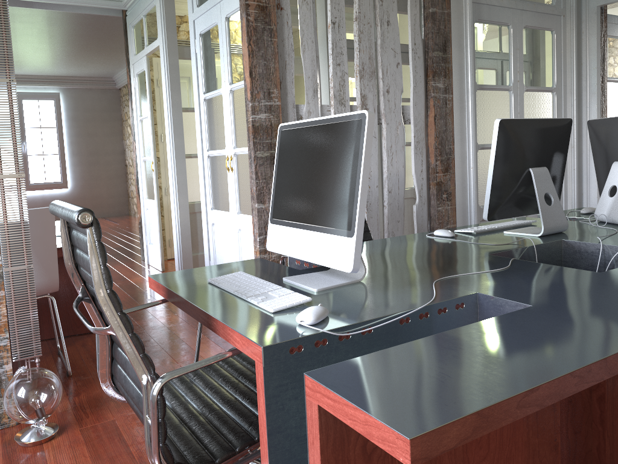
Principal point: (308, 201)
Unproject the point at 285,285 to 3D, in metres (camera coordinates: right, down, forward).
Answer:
(-0.07, 0.24, 1.57)

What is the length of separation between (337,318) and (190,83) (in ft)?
13.8

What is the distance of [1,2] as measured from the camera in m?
2.22

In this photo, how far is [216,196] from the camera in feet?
13.3

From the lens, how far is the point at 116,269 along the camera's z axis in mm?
5729

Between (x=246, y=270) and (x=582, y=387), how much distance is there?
1.12 metres

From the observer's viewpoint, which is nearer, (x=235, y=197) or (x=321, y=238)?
(x=321, y=238)

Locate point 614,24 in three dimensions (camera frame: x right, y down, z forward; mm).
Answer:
(2568, -1491, 4490)

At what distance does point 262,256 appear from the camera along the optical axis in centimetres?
282

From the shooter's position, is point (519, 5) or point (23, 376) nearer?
point (23, 376)

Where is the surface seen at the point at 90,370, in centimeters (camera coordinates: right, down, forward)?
(-120, 92, 293)

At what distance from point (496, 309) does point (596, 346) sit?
14.3 inches

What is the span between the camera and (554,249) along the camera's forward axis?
6.79 ft

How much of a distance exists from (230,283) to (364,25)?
82.6 inches

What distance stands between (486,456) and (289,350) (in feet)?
1.56

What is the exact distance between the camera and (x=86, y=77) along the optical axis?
11.2 meters

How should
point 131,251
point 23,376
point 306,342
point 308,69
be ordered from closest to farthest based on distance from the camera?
point 306,342 → point 23,376 → point 308,69 → point 131,251

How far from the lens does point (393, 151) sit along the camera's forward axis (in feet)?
10.9

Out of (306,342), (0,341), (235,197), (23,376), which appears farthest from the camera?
(235,197)

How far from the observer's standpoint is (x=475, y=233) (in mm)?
2344

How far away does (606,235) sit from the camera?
82.8 inches

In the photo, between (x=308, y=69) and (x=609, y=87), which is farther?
(x=609, y=87)

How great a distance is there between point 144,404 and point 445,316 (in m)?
0.73
